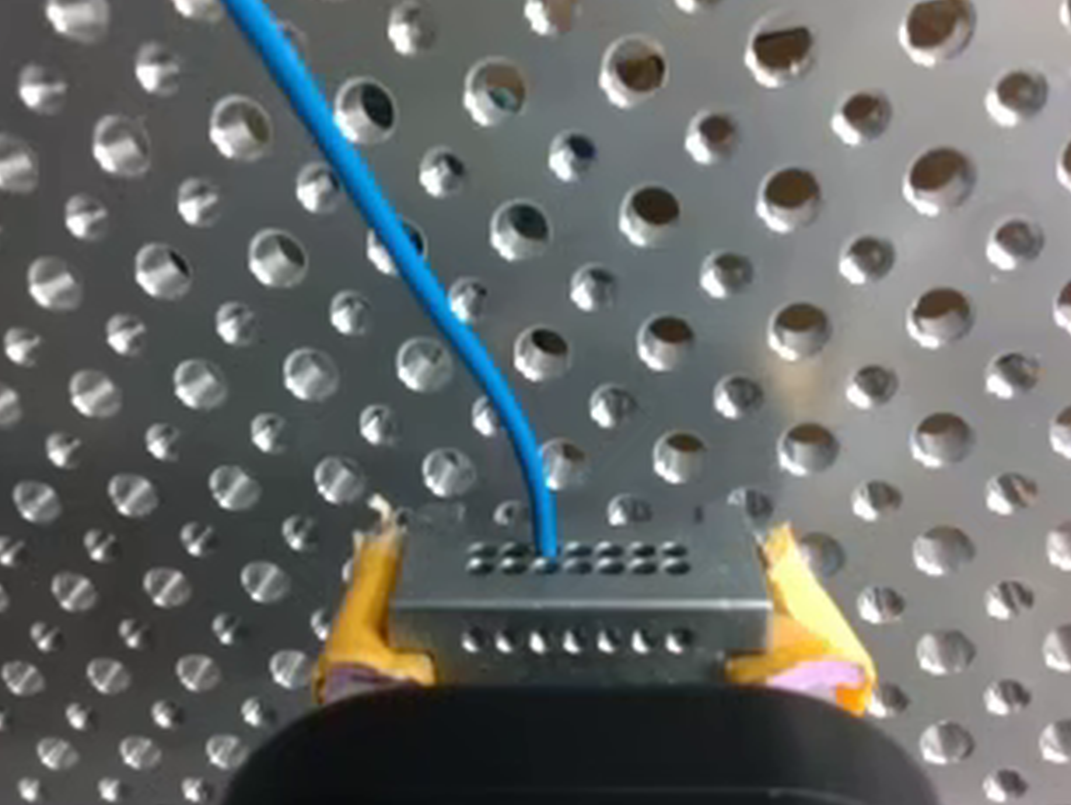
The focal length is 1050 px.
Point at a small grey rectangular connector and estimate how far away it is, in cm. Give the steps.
Position in the image: (631, 614)
Edges: (397, 595), (764, 595)
Size in pixels = 764 - 397 = 367 px
True size ≈ 4.0 cm
Depth = focal length × true size / size in pixels = 1050 × 4.0 / 367 = 11.4 cm
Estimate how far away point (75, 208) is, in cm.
17.0
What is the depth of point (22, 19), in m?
0.157
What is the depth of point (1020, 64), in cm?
13.9
